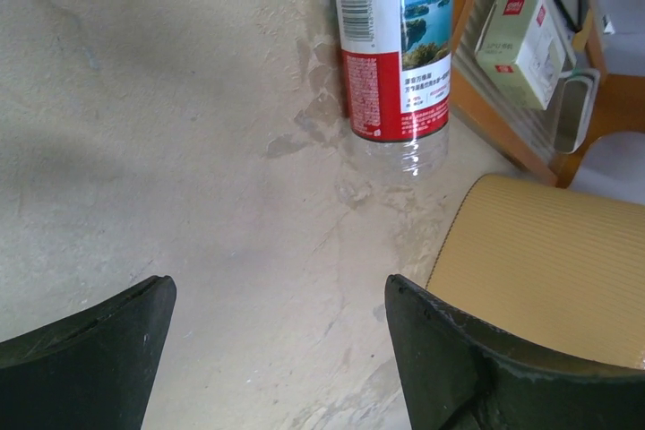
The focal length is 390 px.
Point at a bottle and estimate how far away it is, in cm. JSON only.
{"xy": [396, 31], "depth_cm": 19.7}
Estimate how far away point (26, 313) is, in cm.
17.9
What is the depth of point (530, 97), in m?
0.351
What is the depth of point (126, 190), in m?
0.189
